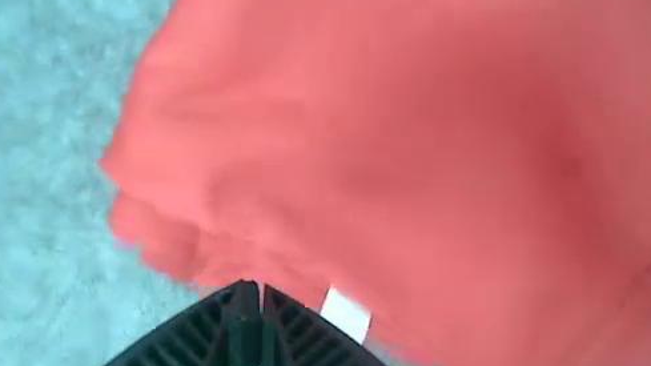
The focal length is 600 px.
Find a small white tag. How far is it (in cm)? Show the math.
Pixel: (350, 317)
Edge pixels: (325, 302), (367, 330)
Span in the image = sqrt((367 - 325)^2 + (330 - 302)^2) = 50 px
Actual span ≈ 1.7 cm
Depth = focal length * actual span / span in the image = 600 * 1.7 / 50 = 20.4 cm
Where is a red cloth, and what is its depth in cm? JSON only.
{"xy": [421, 97], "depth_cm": 17.6}
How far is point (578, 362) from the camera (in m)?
0.204
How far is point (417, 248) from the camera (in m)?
0.191
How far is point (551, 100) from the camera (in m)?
0.176
